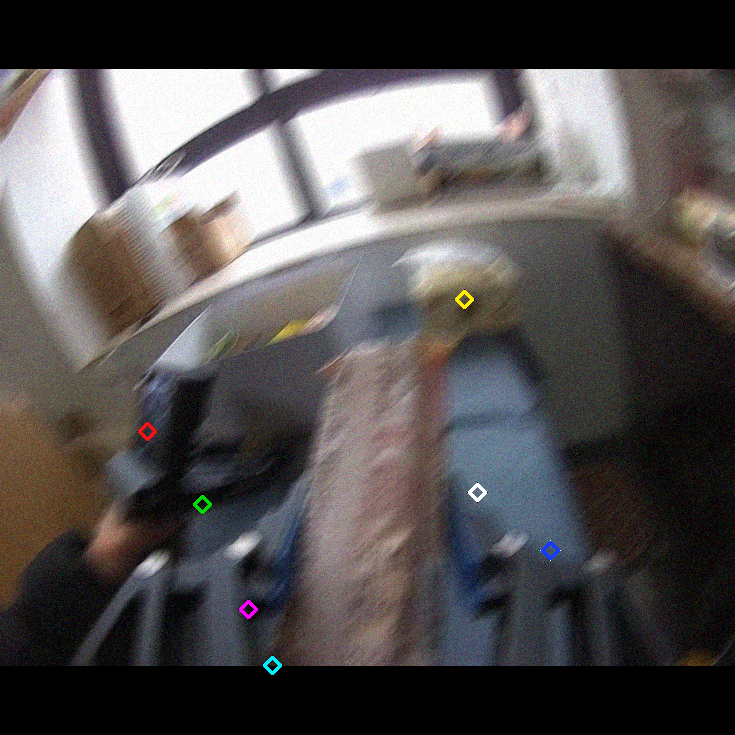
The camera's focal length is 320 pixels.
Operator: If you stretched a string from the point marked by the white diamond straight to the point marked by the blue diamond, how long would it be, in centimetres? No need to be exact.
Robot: It comes to 8 cm.
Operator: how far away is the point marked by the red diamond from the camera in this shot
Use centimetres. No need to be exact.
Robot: 20 cm or so.
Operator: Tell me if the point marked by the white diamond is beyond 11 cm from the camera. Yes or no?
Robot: Yes.
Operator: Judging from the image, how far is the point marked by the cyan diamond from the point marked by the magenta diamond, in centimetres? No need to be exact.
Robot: Around 3 cm, point to point.
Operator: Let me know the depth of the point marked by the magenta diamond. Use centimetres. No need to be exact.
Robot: Roughly 6 cm.
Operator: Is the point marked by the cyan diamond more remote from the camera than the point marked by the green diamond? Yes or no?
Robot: No.
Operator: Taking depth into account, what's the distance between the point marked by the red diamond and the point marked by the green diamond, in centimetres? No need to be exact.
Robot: Roughly 7 cm in a straight line.
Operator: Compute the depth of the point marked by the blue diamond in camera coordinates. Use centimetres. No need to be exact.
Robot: 17 cm, roughly.
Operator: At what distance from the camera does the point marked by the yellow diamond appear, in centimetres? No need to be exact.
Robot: The point marked by the yellow diamond sits about 39 cm away.
